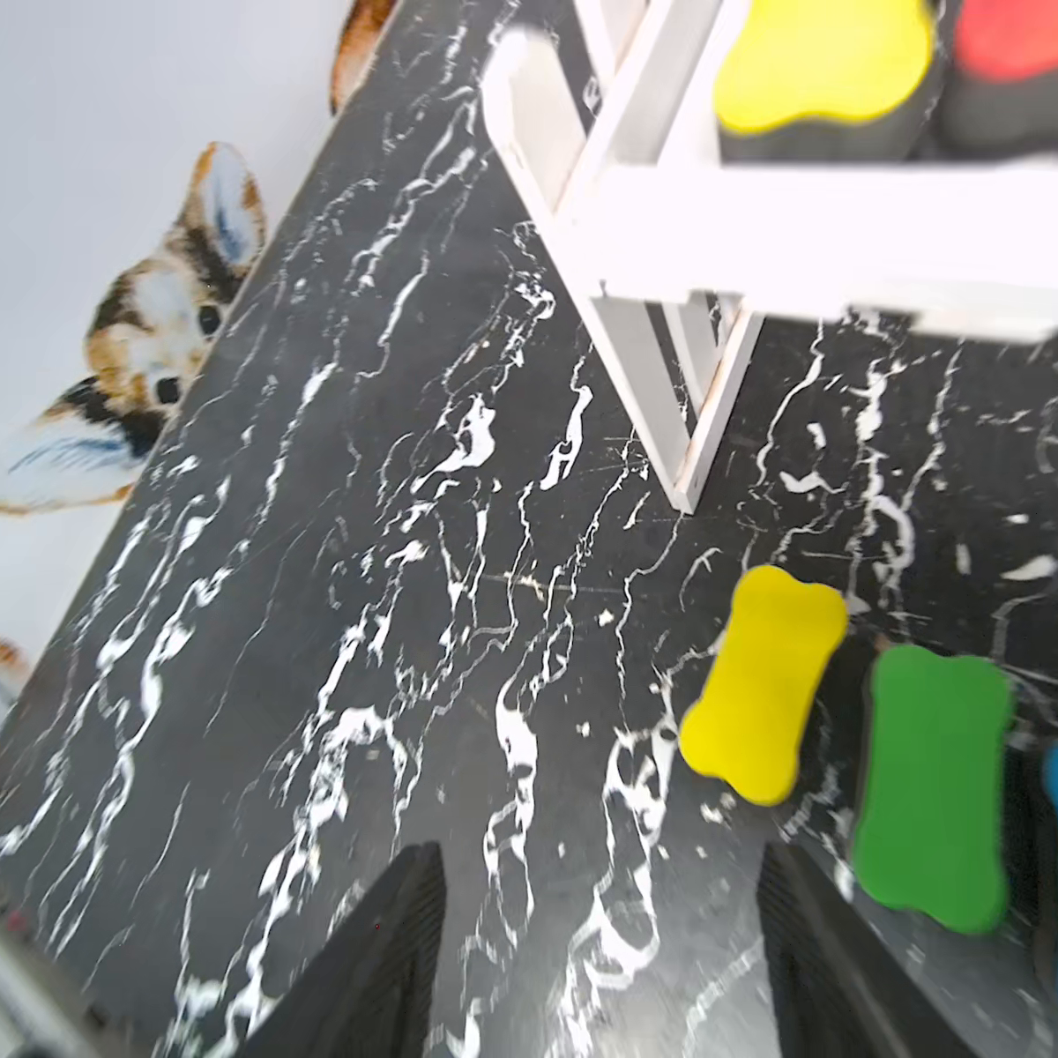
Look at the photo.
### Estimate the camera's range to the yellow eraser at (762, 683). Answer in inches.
Its depth is about 8.0in.

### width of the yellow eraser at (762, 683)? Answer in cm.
I'd put it at 3.5cm.

